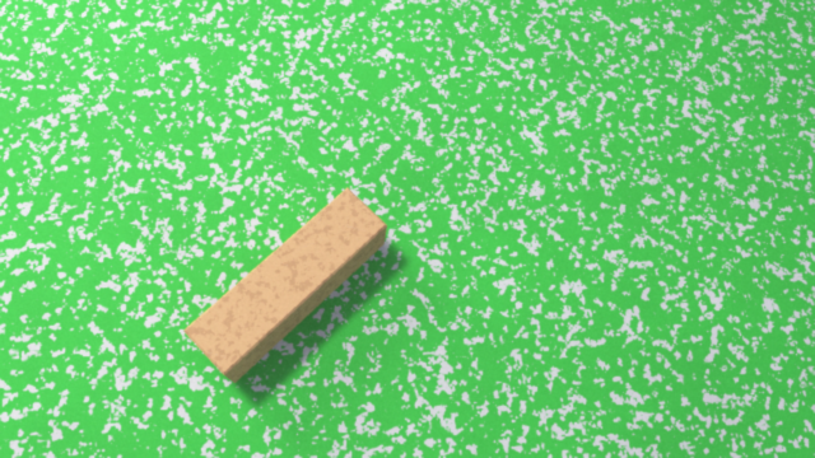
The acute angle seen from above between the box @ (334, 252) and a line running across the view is 46°.
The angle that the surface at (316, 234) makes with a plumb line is 90°.
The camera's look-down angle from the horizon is 69°.
